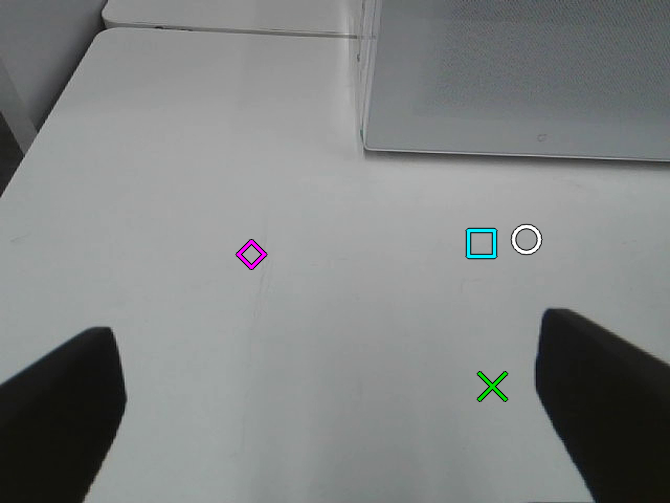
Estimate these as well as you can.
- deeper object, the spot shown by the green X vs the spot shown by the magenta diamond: the spot shown by the magenta diamond
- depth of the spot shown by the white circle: 48.8 centimeters
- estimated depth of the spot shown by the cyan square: 48.1 centimeters
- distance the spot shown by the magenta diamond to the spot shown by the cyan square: 17.2 centimeters
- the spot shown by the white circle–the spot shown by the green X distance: 13.8 centimeters
